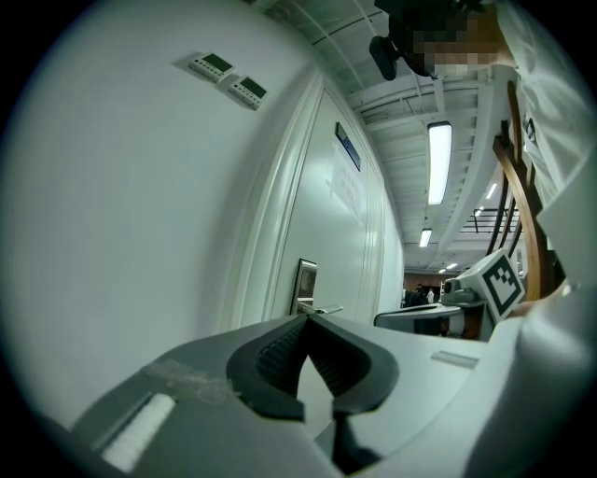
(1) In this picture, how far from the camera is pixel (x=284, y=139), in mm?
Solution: 286
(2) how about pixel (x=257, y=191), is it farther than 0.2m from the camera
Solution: Yes.
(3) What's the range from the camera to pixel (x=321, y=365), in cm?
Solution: 8
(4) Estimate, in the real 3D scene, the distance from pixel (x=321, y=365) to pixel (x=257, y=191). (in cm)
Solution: 27
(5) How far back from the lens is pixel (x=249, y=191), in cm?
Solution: 25
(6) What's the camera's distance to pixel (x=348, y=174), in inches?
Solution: 24
